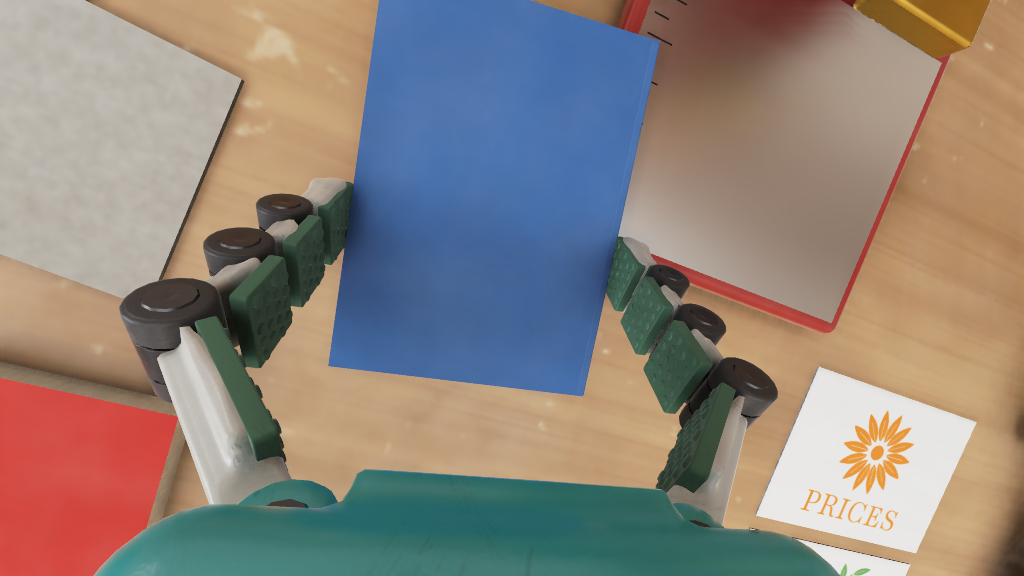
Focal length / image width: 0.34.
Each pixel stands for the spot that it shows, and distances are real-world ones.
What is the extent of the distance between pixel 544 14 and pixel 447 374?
0.143 metres

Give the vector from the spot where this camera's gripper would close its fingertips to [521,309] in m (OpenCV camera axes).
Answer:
(0.013, 0.027, 0.005)

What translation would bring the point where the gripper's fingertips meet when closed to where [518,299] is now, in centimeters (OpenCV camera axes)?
(1.2, 2.3, 0.5)

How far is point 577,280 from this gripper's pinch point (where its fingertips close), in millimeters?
40

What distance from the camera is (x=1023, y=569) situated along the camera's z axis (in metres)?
0.314

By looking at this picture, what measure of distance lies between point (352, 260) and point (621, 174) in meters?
0.111

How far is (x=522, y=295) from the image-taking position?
0.153m

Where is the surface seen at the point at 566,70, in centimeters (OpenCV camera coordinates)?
(2.1, -8.3, 14.4)

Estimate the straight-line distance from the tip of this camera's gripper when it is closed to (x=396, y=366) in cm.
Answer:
6.1

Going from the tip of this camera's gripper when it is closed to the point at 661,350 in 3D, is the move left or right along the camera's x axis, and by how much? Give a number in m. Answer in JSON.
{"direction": "right", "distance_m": 0.056}

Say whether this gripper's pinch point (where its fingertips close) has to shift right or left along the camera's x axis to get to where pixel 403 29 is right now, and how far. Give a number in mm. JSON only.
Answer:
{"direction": "left", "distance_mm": 29}

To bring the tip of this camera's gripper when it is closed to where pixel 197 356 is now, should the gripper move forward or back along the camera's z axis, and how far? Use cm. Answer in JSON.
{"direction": "back", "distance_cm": 8.3}

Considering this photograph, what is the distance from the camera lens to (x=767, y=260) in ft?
0.692

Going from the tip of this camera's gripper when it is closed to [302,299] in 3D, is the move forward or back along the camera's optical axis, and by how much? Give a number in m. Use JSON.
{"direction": "back", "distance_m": 0.039}

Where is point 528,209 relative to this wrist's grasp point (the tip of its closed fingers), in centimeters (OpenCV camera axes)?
(1.6, -1.3, 0.0)

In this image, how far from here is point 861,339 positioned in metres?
0.253

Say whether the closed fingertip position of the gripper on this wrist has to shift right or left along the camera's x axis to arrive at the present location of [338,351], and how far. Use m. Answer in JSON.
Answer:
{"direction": "left", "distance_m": 0.058}

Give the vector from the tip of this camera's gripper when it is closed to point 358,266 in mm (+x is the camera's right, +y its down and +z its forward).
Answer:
(-49, 10, -7)

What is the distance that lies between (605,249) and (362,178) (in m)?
0.099

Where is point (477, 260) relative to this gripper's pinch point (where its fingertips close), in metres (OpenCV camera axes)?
(-0.004, 0.007, 0.000)
